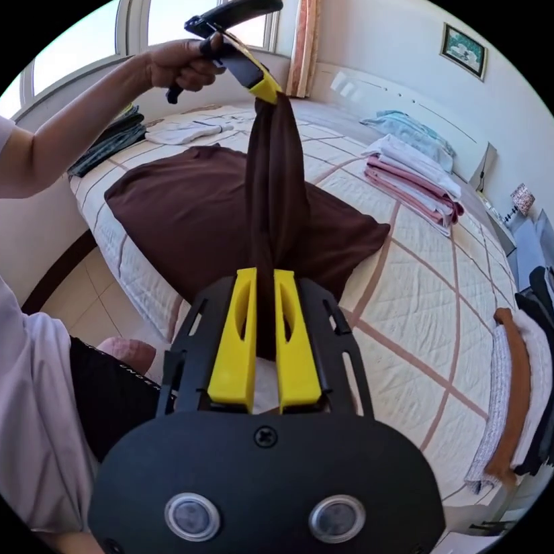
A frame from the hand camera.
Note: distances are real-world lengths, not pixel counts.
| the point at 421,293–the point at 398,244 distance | 11 centimetres. |
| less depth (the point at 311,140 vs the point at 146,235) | The point at 146,235. |
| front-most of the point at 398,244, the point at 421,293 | The point at 421,293. |
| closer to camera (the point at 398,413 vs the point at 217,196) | The point at 398,413. |
